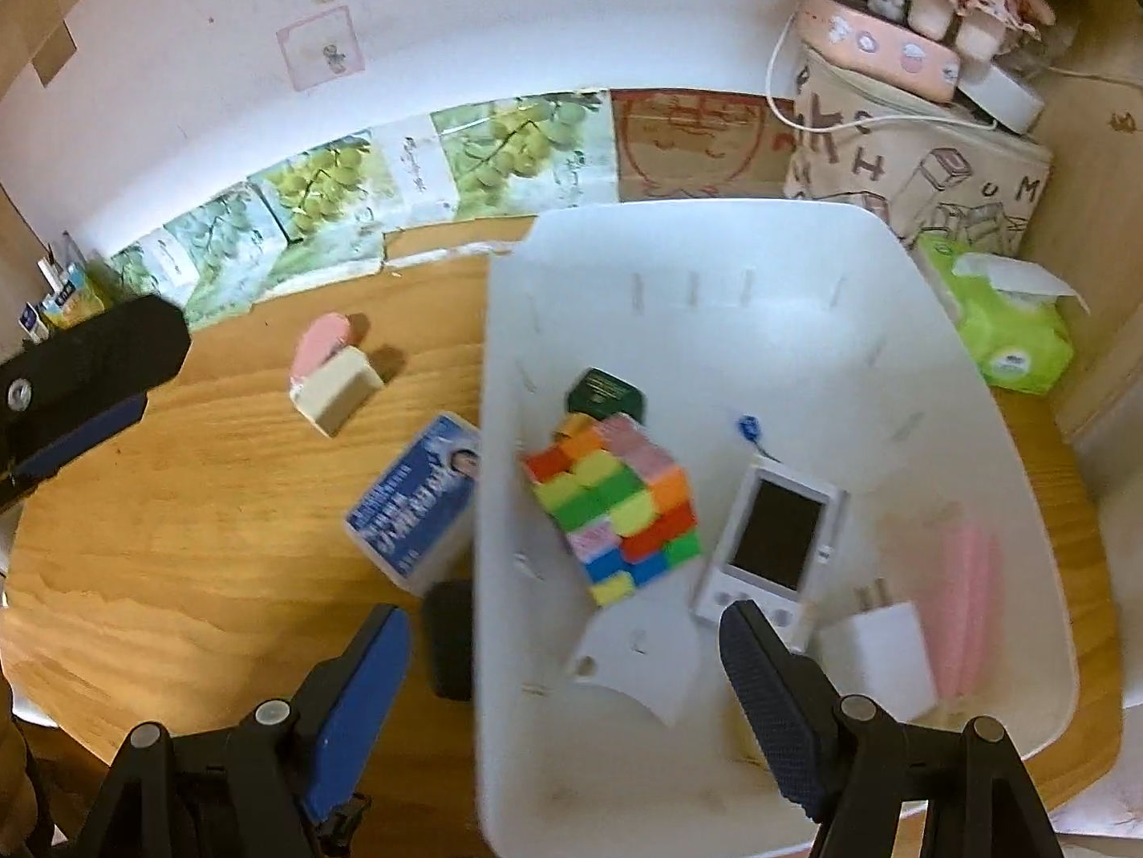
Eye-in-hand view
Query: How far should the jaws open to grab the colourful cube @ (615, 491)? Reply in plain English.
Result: 5.1 centimeters or so.
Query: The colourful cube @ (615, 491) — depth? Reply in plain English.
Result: Maybe 19.2 centimeters.
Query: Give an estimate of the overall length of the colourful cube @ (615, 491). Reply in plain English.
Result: Maybe 9.1 centimeters.
